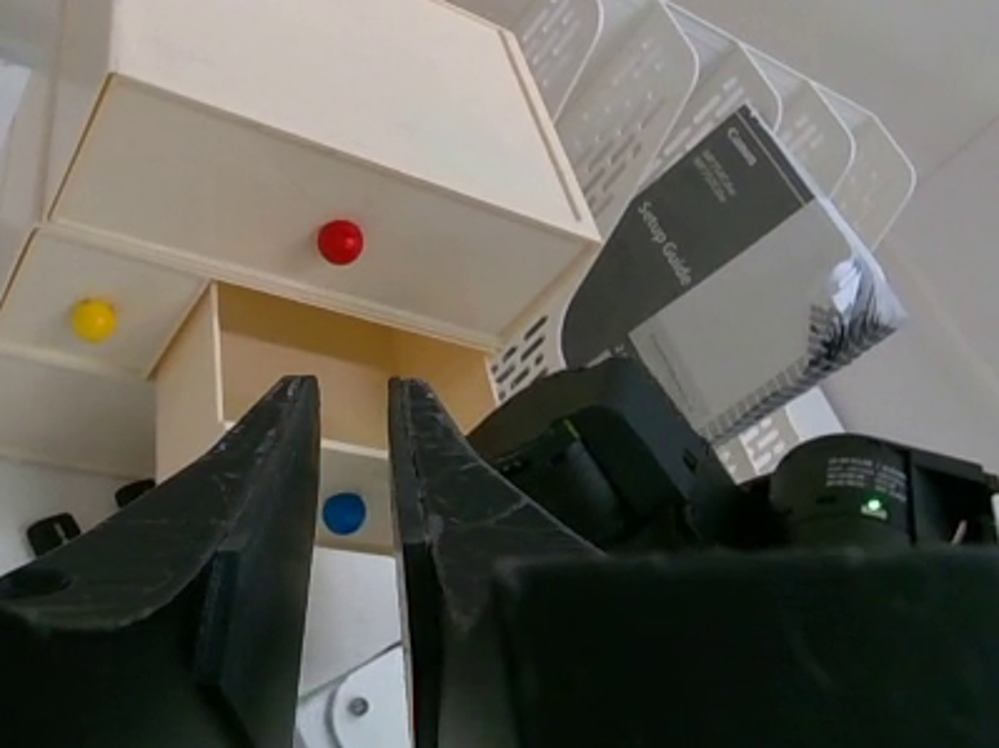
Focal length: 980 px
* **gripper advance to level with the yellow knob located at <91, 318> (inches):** 7
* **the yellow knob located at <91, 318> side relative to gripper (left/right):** left
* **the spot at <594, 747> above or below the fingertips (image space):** below
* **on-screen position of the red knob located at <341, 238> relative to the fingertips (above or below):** above
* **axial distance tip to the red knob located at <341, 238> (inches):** 7
